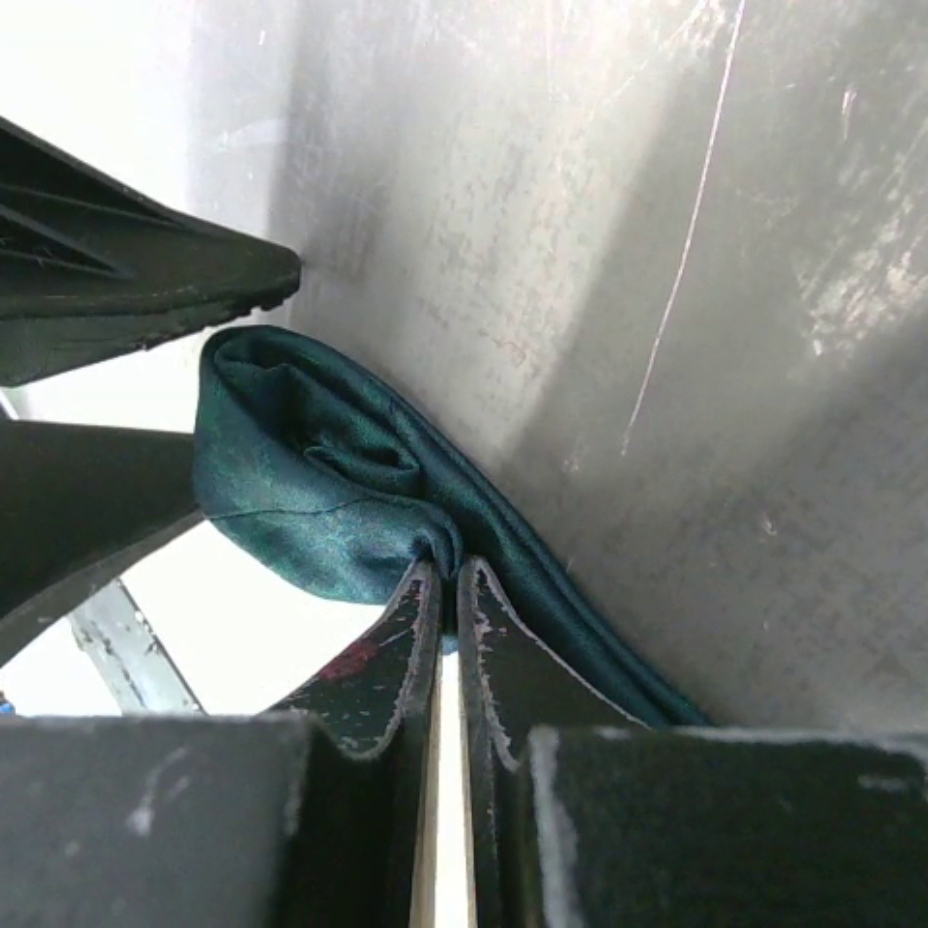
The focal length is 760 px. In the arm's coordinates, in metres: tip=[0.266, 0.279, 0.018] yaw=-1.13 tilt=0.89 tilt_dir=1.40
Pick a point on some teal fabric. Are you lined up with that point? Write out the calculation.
Teal fabric: at (325, 474)
Going straight down, the gripper lands at: (479, 560)
Offset right in the image: about -0.019 m
Offset up in the image: about 0.020 m
Image right, in the arm's axes = (cos(yaw), sin(yaw)) = (cos(-1.13), sin(-1.13)) = (0.427, -0.904)
Image up, in the arm's axes = (-sin(yaw), cos(yaw)) = (0.904, 0.427)
Move = offset right * image right + offset up * image up = -0.019 * (0.427, -0.904) + 0.020 * (0.904, 0.427) = (0.010, 0.026) m
Goal = tip + move = (0.266, 0.279) + (0.010, 0.026) = (0.276, 0.305) m
Distance to move = sqrt(0.010^2 + 0.026^2) = 0.028 m
Lined up (within 0.02 m)? 0.028 >= 0.02, so no
